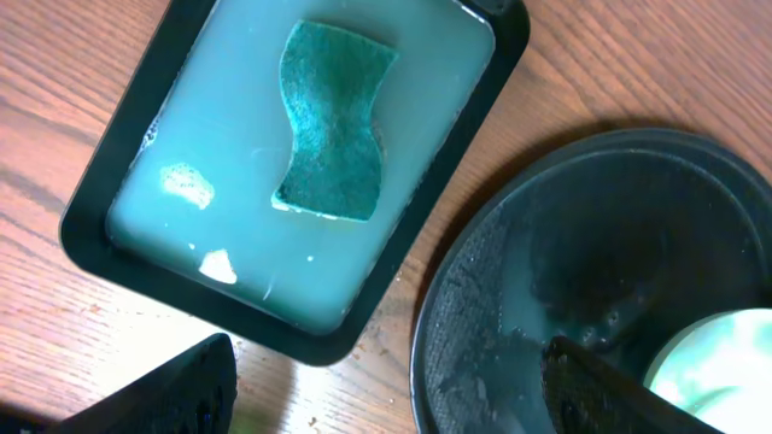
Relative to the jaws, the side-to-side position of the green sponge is 35 mm to the left.
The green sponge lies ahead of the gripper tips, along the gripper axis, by 177 mm.
